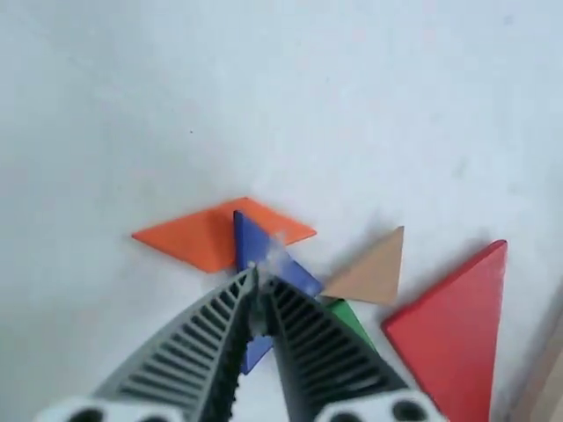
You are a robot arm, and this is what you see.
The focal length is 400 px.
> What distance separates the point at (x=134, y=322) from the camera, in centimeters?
16 cm.
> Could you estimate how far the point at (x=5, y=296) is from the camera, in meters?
0.16 m.
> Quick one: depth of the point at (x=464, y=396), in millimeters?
166 mm.
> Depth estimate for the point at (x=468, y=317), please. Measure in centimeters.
17 cm.
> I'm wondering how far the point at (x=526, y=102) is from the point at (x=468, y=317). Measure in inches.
4 in.
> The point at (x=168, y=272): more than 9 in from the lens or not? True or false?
False.
